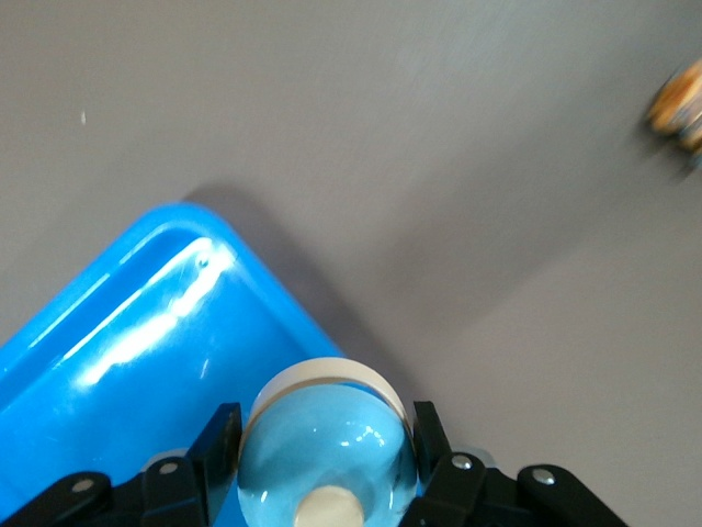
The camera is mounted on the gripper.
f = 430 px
Tell me the distance from the camera to the glossy light-blue domed bell at (326, 438). (in inches) A rough figure will do.
Close to 5in.
What distance is there between the spot at pixel (330, 239) and the glossy light-blue domed bell at (326, 438), in inches? A rough figure will do.
approx 6in
The spot at pixel (621, 54) — depth, in inches? A rough figure will do.
Roughly 9in.
Which of these two is further from the camera: the spot at pixel (452, 493), the spot at pixel (163, 180)?
It's the spot at pixel (163, 180).
How far into the scene is the spot at pixel (290, 337), counting from the camera, in inches? A rough figure will do.
The depth is 11in.
How far do you reckon the spot at pixel (163, 180) is from the spot at pixel (452, 493), in inches? A rough figure will do.
I get 9in.
Checking: how far is the spot at pixel (140, 159) from my camera right now, in inches? A rough figure will do.
About 10in from the camera.
